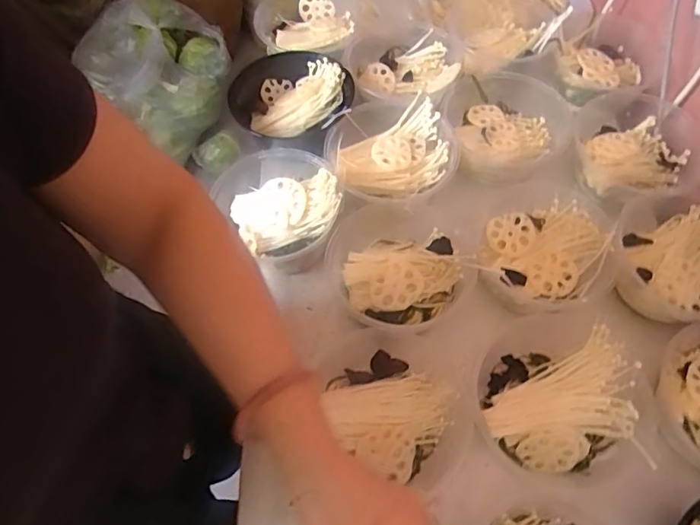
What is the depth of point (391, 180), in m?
0.630
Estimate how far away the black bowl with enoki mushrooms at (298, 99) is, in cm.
72.3
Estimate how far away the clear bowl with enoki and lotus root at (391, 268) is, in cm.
58.4
